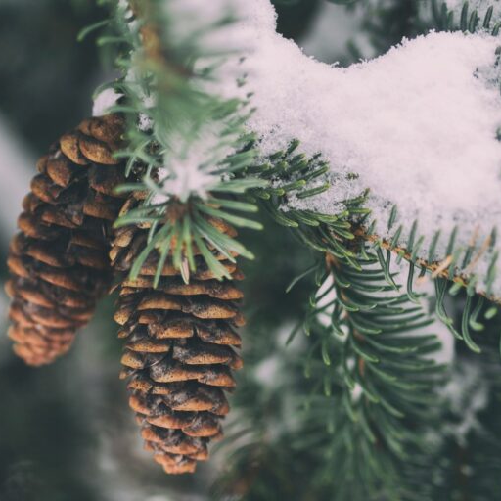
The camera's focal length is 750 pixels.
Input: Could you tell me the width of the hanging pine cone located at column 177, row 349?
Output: 4.0 centimetres
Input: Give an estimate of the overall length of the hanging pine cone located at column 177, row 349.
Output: 9.5 centimetres
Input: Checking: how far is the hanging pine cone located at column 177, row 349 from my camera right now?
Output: 25.4 centimetres
